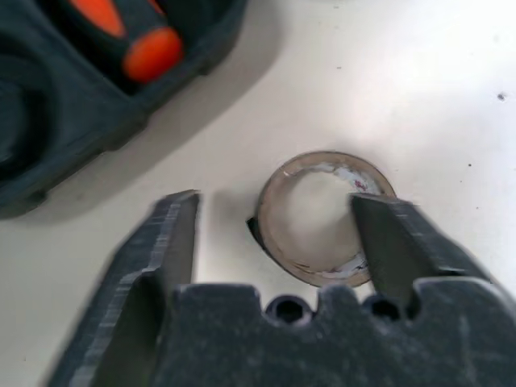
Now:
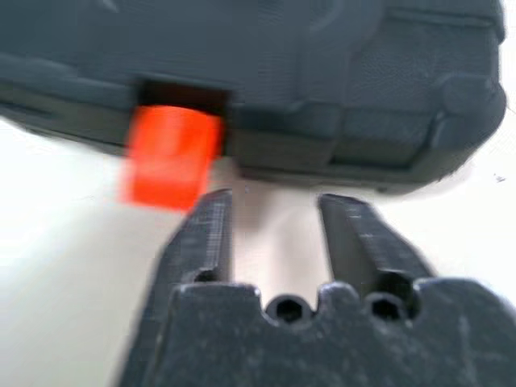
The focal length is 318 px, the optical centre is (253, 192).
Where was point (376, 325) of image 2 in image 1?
on the gripper
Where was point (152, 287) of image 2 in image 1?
on the gripper
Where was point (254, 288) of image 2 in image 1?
on the gripper
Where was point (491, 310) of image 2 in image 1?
on the gripper
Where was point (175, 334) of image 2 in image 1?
on the gripper
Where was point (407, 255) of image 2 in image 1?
on the gripper
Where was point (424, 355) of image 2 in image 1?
on the gripper
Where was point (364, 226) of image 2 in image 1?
on the gripper
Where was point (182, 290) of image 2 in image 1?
on the gripper
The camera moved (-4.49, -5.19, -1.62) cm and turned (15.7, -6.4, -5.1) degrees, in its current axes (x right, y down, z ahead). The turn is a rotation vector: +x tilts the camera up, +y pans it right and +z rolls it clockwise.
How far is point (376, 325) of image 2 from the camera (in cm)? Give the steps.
Match in image 1: it moves with the camera, so can't triangulate
Depth ≈ 5.2 cm
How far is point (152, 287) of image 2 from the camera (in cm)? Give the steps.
Match in image 1: it moves with the camera, so can't triangulate
Depth ≈ 6.2 cm
